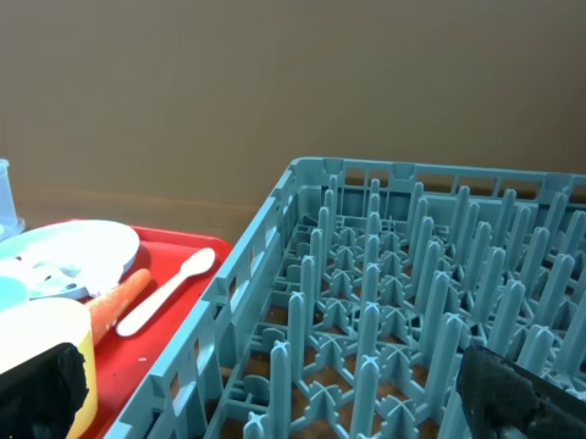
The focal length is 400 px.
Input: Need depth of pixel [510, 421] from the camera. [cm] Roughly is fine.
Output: approximately 8cm
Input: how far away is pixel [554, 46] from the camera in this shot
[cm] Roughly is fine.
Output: approximately 49cm
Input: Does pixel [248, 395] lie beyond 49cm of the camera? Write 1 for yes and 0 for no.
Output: 0
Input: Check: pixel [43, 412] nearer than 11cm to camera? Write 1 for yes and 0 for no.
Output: 1
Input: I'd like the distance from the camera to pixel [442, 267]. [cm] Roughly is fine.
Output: approximately 45cm
